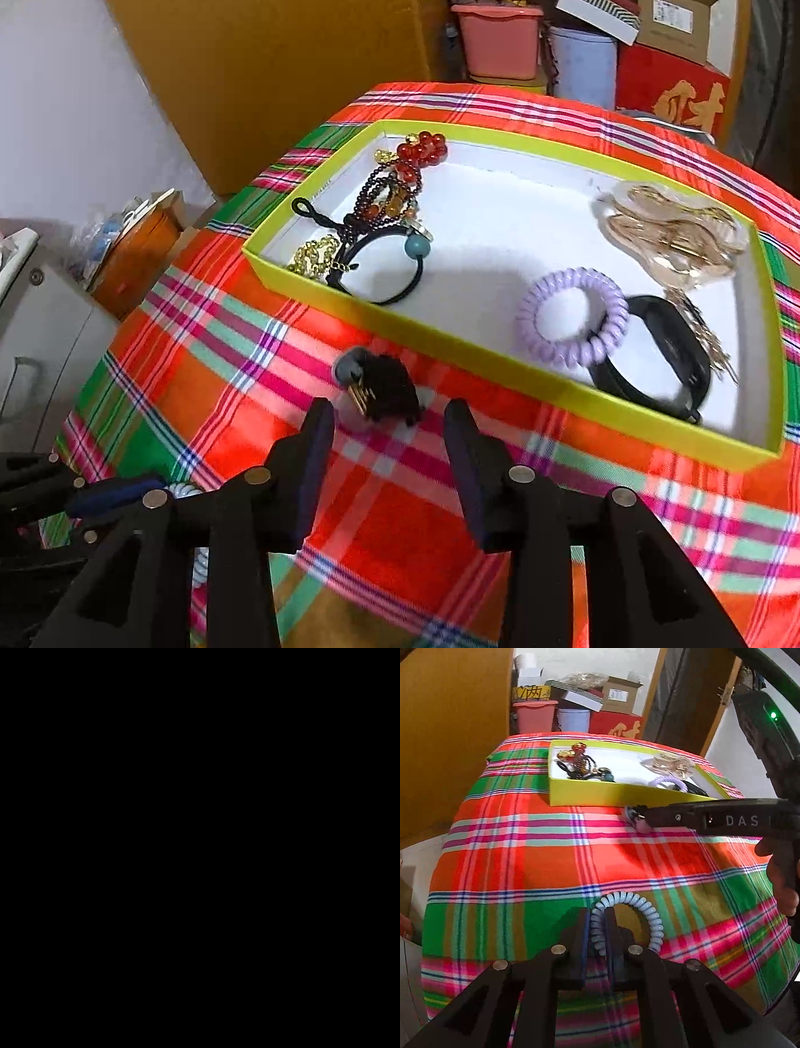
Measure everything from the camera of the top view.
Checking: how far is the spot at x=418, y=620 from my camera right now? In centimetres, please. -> 9.6cm
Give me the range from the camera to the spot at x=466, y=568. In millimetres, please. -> 106mm
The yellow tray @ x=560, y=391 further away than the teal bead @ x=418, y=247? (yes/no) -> no
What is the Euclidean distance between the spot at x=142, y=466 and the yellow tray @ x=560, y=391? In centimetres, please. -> 21.0cm
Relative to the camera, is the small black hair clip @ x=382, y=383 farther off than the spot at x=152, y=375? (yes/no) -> no
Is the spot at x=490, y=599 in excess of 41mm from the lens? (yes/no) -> yes
